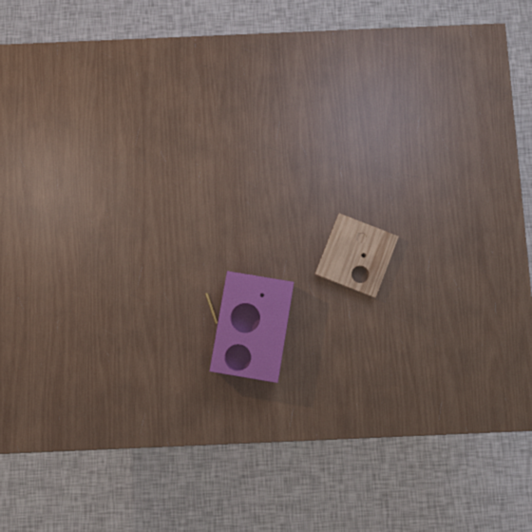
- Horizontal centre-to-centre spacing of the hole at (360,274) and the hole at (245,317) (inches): 9 inches
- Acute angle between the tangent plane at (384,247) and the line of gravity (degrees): 90 degrees
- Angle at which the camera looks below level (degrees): 83 degrees
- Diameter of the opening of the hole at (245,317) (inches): 2 inches
